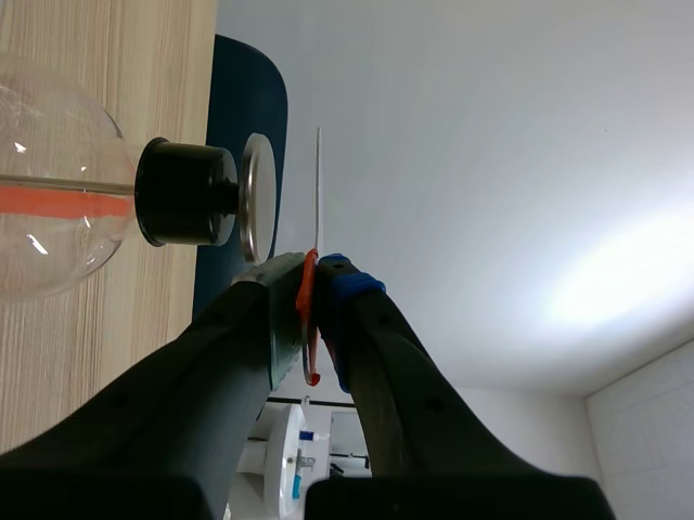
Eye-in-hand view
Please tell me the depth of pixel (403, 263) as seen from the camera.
5.0 feet
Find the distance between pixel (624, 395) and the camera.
7.0 feet
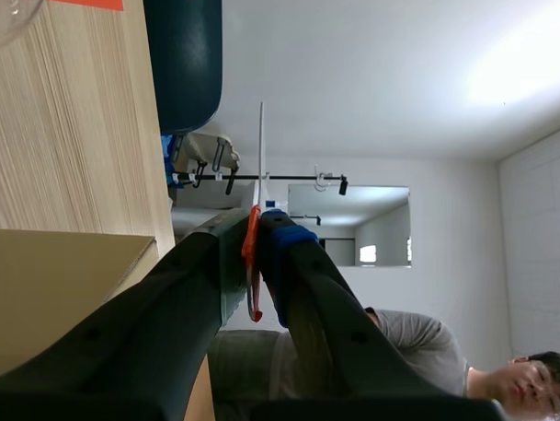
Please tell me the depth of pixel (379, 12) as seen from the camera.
3.9 feet
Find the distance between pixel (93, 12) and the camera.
1.1 feet
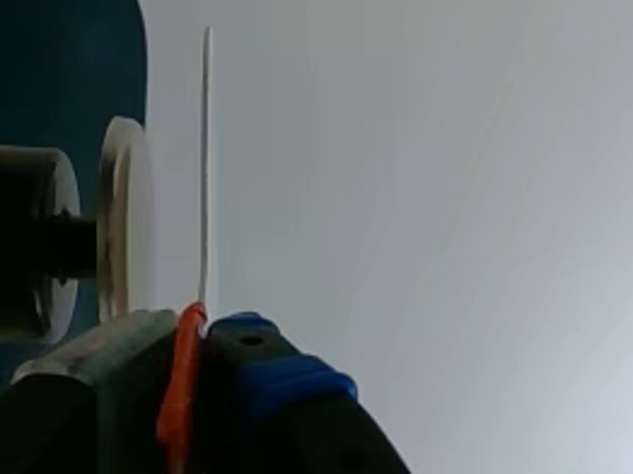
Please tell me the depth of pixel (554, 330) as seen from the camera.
4.7 feet
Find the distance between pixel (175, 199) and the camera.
4.1 feet
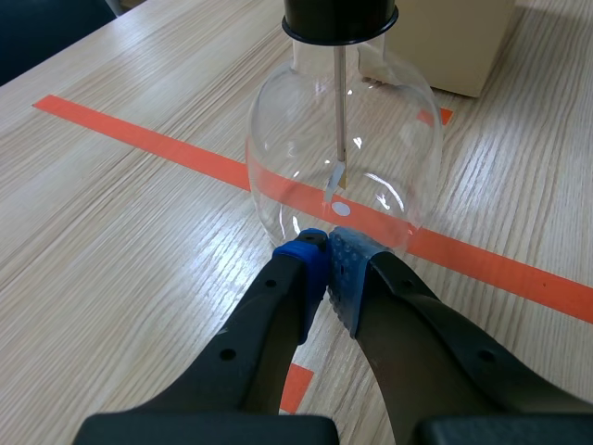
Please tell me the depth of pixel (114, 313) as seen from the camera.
0.6 feet
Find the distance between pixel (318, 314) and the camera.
0.6 feet
